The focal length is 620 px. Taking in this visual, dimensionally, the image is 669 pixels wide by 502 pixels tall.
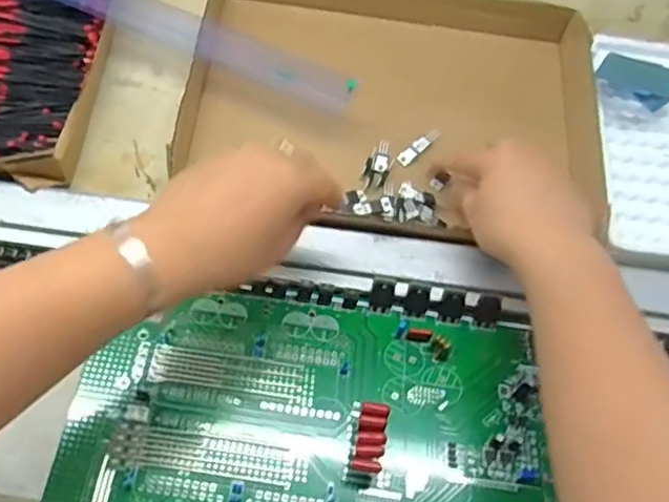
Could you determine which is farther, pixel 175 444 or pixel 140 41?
pixel 140 41

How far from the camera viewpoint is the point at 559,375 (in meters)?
0.325

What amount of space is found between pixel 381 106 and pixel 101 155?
0.223 meters

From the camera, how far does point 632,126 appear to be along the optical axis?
0.517 meters

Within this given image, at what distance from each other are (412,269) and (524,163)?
98 millimetres

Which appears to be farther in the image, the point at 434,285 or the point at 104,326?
the point at 434,285

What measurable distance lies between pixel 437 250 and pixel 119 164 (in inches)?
9.76

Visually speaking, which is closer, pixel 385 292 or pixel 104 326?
pixel 104 326

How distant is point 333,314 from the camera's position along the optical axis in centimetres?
41.3

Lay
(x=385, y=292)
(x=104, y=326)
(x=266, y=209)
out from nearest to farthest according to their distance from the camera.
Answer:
(x=104, y=326) < (x=266, y=209) < (x=385, y=292)

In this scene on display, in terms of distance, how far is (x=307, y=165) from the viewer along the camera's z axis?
1.100ft

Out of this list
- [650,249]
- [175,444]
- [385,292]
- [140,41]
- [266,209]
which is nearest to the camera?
[266,209]

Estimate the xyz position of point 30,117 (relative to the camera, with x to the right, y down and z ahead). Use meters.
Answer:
(-0.235, -0.102, 0.462)

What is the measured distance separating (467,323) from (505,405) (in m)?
0.058

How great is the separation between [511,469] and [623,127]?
0.297 metres

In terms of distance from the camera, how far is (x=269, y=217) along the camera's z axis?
304 mm

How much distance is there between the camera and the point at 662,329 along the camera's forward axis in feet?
1.388

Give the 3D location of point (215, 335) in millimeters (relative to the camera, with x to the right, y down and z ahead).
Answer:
(-78, 56, 393)

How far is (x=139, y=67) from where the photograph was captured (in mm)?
509

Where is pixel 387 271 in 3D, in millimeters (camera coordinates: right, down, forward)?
(34, 15, 424)

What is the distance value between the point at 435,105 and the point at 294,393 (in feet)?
0.868

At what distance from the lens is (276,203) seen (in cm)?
30.5

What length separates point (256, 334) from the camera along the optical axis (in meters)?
0.396
